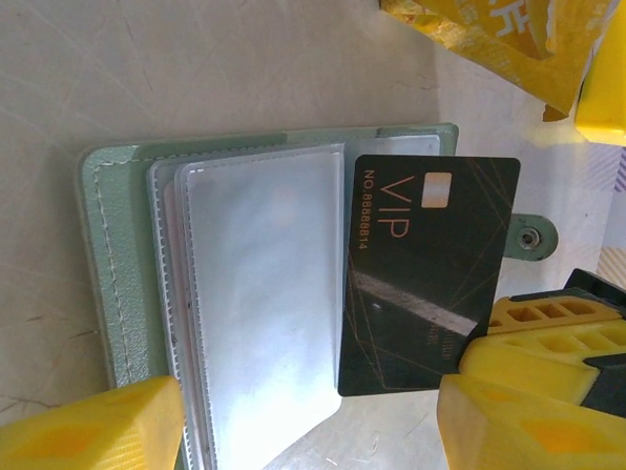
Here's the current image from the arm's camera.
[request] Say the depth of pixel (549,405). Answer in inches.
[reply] 2.9 in.
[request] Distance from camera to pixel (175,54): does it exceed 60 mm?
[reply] Yes.
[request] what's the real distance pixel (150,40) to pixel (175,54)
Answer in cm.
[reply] 0.6 cm.
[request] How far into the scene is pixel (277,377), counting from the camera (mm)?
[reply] 123 mm.
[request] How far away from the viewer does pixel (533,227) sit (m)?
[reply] 0.185 m.
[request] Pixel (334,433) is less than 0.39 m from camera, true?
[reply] Yes.
